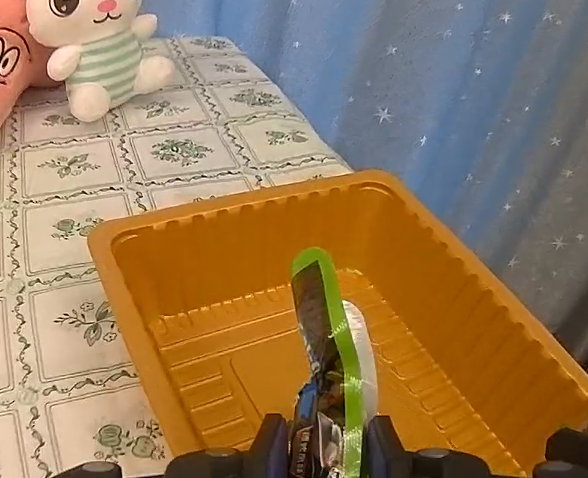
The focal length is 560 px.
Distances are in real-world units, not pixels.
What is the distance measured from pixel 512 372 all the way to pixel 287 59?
2.151 feet

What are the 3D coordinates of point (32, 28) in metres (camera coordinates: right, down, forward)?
(-0.242, -0.198, 0.457)

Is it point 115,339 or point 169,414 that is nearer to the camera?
point 169,414

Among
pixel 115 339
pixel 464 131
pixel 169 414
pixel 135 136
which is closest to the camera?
pixel 169 414

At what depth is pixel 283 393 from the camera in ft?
1.061

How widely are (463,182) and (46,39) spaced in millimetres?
859

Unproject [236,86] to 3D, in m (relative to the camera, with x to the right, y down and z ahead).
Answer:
(-0.066, -0.172, 0.617)

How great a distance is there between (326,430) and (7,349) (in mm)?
255

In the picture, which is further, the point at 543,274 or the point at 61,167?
the point at 543,274

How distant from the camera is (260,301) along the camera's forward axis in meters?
0.377

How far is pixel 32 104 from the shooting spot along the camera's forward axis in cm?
53.1

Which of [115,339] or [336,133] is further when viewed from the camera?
[336,133]

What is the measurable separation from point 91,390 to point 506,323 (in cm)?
24.6

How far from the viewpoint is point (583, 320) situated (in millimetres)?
1279

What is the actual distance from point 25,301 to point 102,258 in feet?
0.302

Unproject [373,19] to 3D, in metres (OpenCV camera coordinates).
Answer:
(0.117, -0.339, 0.817)

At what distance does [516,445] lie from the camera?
0.999 feet

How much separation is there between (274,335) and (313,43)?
0.600 meters

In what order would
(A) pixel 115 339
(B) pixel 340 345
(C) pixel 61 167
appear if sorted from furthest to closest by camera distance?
1. (C) pixel 61 167
2. (A) pixel 115 339
3. (B) pixel 340 345

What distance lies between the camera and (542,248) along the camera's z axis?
3.736 ft

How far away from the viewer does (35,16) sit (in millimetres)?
449

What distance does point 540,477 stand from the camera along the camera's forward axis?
87 mm

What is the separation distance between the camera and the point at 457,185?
1101mm
